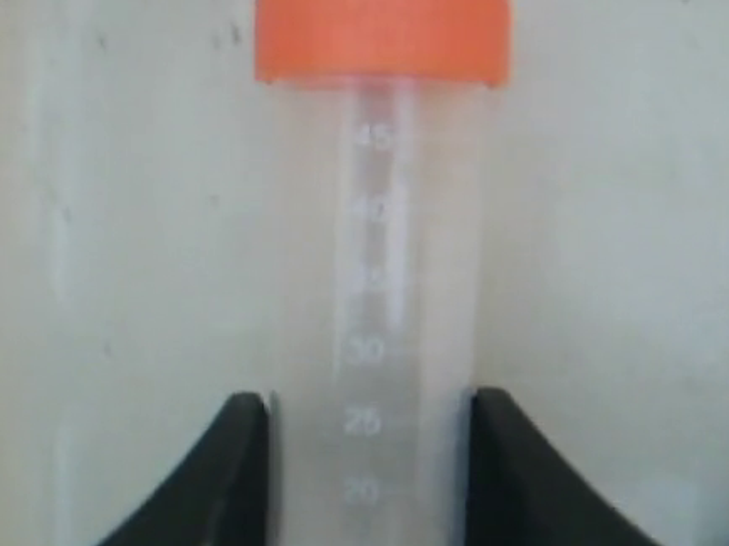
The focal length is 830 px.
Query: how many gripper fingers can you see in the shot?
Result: Two gripper fingers
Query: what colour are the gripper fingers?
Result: The gripper fingers are black.
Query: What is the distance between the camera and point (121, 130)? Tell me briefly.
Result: Point (121, 130) sits about 0.127m away.
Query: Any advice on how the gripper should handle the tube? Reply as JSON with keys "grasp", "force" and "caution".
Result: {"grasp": "close the fingers evenly on both sides of the tube body", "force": "light to moderate", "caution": "avoid squeezing hard enough to deform the plastic"}
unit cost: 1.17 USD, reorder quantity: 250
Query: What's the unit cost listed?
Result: The unit cost is 1.17 USD.
